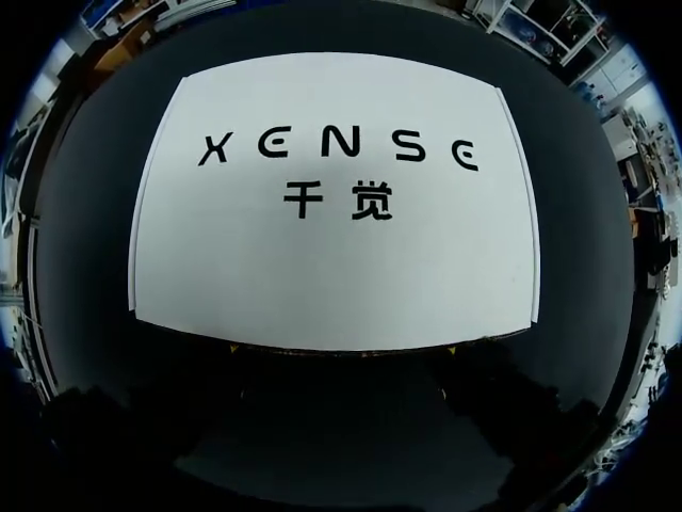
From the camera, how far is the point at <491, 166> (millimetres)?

Approximately 82 mm

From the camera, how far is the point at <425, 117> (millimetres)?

Approximately 83 mm

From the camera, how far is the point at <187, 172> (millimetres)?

Approximately 78 mm

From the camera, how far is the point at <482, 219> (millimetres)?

Approximately 79 mm

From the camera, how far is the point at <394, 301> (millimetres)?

Approximately 74 mm

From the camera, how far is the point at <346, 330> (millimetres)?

Approximately 74 mm

